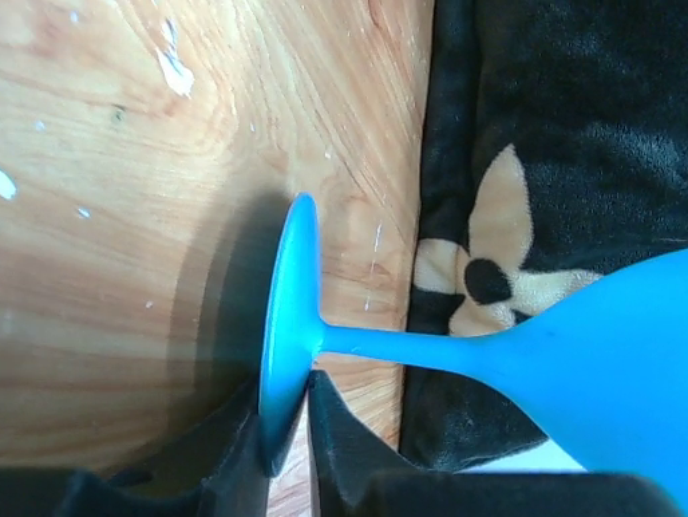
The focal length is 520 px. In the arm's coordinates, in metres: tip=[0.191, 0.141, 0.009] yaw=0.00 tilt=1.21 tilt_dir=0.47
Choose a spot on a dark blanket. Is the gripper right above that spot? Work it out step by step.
Dark blanket: pixel (584, 142)
Where the gripper would land: (265, 375)
Gap right in the image ≈ 0.166 m
Gap up in the image ≈ 0.053 m
Image right, in the arm's axes = (cos(yaw), sin(yaw)) = (cos(0.00), sin(0.00)) = (1.000, 0.000)
Image up, in the arm's axes = (-sin(yaw), cos(yaw)) = (0.000, 1.000)
Move = gap right · image right + gap up · image up = 0.166 · (1.000, 0.000) + 0.053 · (0.000, 1.000) = (0.166, 0.053) m
New position = tip + move = (0.191, 0.141) + (0.166, 0.053) = (0.357, 0.194) m
Distance to move = √(0.166² + 0.053²) = 0.174 m
Lined up (within 0.02 m)? 0.174 ≥ 0.02, so no
